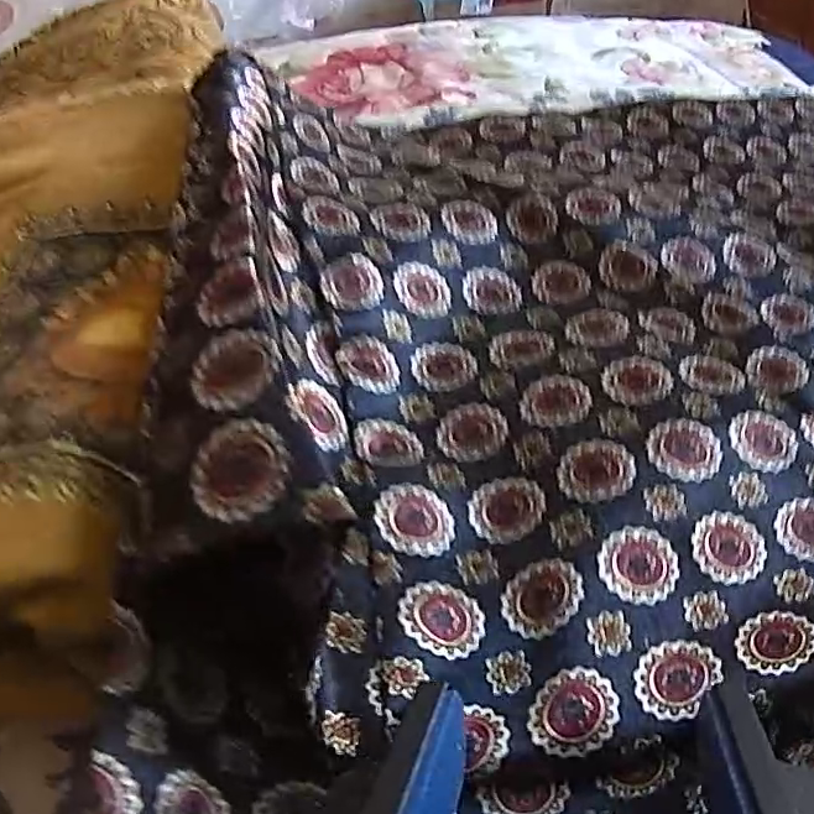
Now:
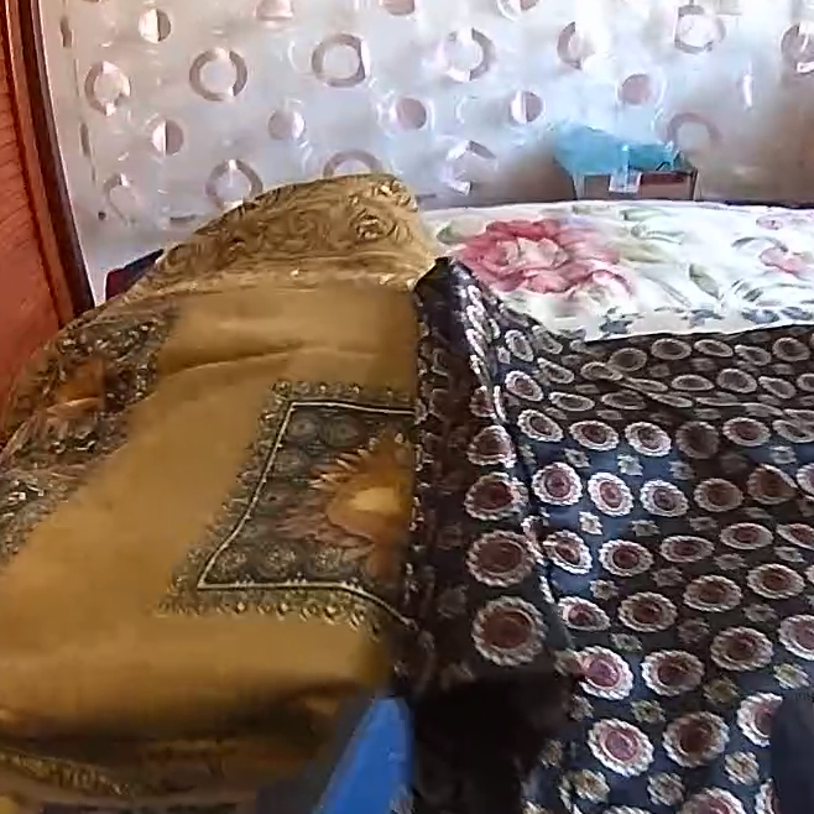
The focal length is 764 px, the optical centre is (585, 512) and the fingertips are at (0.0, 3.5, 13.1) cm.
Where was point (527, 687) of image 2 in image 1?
[288, 549]
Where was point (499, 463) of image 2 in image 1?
[247, 252]
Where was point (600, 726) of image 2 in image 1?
[413, 593]
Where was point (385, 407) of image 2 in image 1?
[141, 222]
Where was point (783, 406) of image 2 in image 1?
[640, 181]
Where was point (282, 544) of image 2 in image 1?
out of view
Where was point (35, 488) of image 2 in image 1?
out of view
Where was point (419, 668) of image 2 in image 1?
[140, 541]
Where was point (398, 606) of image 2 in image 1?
[128, 462]
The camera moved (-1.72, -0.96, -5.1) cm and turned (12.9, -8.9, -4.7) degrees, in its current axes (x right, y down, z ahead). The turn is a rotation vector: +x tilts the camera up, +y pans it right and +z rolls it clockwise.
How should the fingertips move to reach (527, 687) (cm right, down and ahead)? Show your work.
Match in image 1: (288, 549)
Lens distortion: too large to triangulate
Depth by eye ≈ 17.5 cm
Right of the camera = (x − centre x) × depth ÷ focal length = (527 − 585) × 17.5 ÷ 764 = -1.3 cm
Down from the camera = (y − centre y) × depth ÷ focal length = (687 − 512) × 17.5 ÷ 764 = 4.0 cm
Offset = (right, down, depth) − fingertips = (-1.3, 4.0, 17.5) − (0.0, 3.5, 13.1) = (-1.3, 0.5, 4.4) cm
Is that point where the fingertips would close? no
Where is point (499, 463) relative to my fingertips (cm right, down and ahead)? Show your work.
Match in image 1: (247, 252)
Lens distortion: too large to triangulate
Depth by eye ≈ 20.9 cm
Right of the camera = (x − centre x) × depth ÷ focal length = (499 − 585) × 20.9 ÷ 764 = -2.4 cm
Down from the camera = (y − centre y) × depth ÷ focal length = (463 − 512) × 20.9 ÷ 764 = -1.3 cm
Offset = (right, down, depth) − fingertips = (-2.4, -1.3, 20.9) − (0.0, 3.5, 13.1) = (-2.4, -4.8, 7.8) cm
Is that point where the fingertips would close? no
